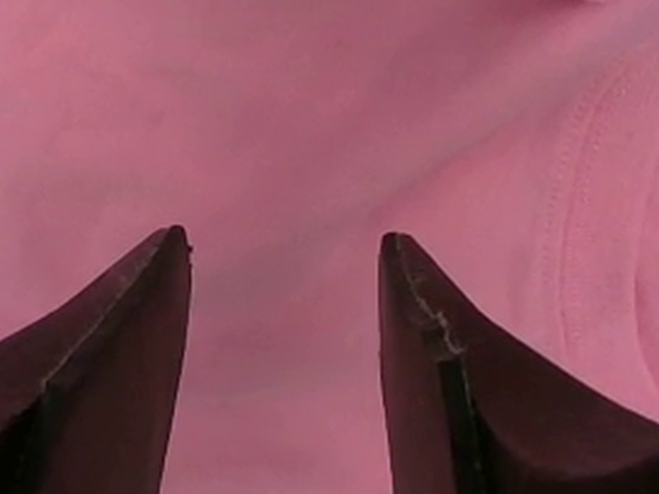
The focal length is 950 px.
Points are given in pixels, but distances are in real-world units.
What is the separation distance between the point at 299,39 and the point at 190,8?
1.04 inches

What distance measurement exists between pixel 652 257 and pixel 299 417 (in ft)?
0.318

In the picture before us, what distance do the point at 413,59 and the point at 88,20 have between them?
0.077m

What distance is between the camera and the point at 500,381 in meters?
0.092

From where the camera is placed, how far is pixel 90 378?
0.297 feet

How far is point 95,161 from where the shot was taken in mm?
230

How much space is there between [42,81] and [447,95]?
0.097 meters

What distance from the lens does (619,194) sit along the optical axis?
22.3cm

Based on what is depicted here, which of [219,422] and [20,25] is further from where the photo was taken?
[219,422]

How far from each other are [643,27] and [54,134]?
0.138 m

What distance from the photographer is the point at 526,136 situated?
8.70 inches

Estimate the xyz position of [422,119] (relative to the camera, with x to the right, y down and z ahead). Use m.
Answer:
(0.022, -0.030, 0.221)

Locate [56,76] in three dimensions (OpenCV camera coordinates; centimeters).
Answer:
(-6.5, -4.1, 22.4)

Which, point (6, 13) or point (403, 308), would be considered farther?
point (6, 13)

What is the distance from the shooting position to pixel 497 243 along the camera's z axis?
23.0 cm

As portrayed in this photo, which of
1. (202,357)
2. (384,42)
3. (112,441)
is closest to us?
(112,441)

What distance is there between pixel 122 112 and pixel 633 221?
0.124 meters

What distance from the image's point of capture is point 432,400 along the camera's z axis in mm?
92

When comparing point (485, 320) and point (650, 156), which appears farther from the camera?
point (650, 156)

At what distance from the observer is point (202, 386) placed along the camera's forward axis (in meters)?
0.249

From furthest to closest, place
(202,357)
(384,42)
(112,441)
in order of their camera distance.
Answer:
(202,357) > (384,42) > (112,441)

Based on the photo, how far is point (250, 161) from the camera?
0.228m

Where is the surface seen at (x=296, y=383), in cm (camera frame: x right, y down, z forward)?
(-0.8, 3.4, 24.7)
